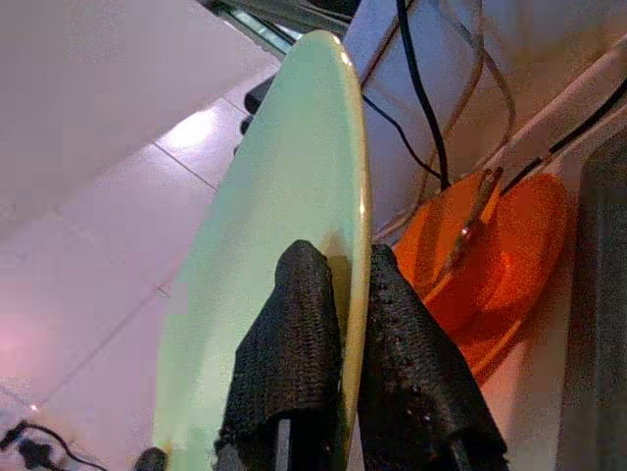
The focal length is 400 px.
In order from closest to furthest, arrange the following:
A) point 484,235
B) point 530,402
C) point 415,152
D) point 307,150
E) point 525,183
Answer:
point 307,150, point 530,402, point 484,235, point 525,183, point 415,152

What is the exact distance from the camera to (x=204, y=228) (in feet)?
0.762

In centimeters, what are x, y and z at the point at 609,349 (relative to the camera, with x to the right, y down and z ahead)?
(14.1, 5.9, 18.6)

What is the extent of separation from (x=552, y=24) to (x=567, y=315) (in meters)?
0.238

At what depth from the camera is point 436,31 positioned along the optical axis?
1.125 feet

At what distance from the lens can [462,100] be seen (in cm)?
37.4

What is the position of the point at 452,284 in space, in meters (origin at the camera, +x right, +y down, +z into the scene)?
(0.096, 0.039, 0.272)

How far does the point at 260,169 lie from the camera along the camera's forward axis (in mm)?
183

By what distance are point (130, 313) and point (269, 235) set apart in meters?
0.695

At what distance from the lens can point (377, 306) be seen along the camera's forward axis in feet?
0.224

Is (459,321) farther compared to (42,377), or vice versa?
(42,377)

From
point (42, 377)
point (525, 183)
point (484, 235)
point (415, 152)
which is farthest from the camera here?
point (42, 377)

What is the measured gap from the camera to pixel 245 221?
19.0cm

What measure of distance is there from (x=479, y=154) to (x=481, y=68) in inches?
3.74

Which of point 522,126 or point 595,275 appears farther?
point 522,126

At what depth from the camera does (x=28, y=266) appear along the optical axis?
740 millimetres

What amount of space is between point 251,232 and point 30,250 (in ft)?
2.553

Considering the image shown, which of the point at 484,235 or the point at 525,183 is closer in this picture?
the point at 484,235

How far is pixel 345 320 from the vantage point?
74 millimetres

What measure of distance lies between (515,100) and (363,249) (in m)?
0.365

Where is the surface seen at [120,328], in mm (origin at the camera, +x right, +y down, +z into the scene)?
(-366, 189, 732)

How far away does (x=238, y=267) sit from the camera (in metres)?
0.188

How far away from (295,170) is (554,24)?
11.60 inches
